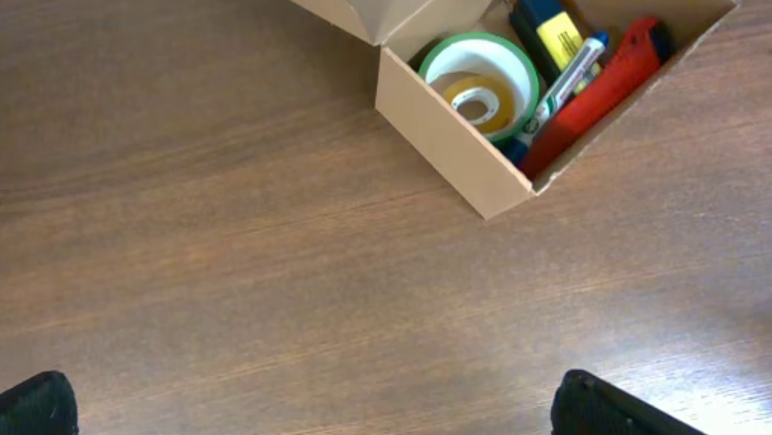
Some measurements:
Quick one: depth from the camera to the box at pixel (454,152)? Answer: 0.354 meters.
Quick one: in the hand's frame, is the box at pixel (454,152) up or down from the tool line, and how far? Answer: 0.039 meters down.
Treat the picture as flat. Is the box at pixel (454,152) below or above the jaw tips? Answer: Above.
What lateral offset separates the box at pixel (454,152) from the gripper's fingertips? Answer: 0.097 meters to the right.
